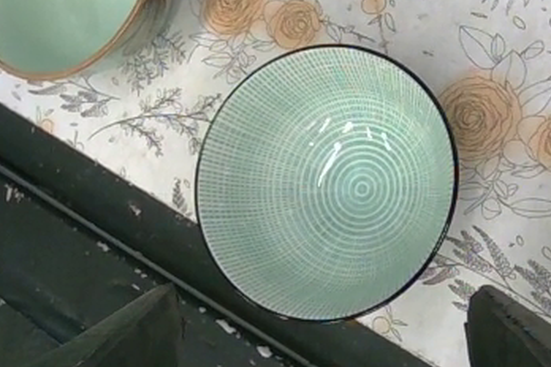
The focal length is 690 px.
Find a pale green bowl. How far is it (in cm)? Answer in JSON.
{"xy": [326, 158], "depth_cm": 30.8}
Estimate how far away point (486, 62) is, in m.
0.312
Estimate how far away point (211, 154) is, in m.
0.294
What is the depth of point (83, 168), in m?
0.397
